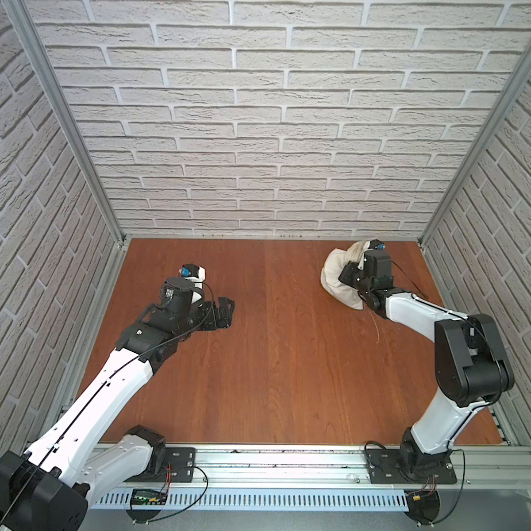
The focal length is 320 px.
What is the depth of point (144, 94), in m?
0.860
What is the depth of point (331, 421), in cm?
82.5
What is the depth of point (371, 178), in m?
1.066
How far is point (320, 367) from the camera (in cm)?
91.0
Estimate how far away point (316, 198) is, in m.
1.127
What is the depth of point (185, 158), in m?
1.006
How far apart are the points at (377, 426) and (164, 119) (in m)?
1.010
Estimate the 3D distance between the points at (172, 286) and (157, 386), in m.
0.430
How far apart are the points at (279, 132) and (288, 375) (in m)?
0.702
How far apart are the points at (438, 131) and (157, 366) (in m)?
0.993
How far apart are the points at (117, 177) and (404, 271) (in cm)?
104.3
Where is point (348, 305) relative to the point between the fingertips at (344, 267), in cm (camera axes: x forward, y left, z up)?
3.2, -2.3, -11.8
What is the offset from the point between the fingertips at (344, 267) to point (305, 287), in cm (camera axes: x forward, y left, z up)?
10.0, 10.2, -6.7
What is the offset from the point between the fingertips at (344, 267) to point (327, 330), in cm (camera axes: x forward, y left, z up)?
0.2, 5.1, -19.2
